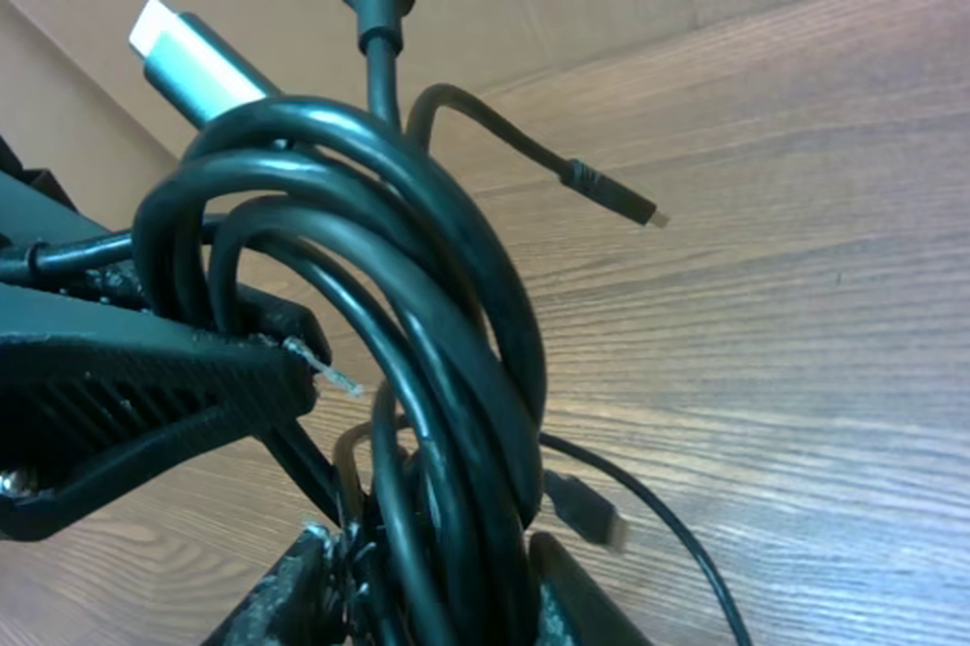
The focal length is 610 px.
For the coil at column 430, row 323, what's the left/right correction for the gripper?

Left: 0.1 cm

Range to the coil at column 430, row 323?
(a) 11.1 cm
(b) 7.1 cm

(b)

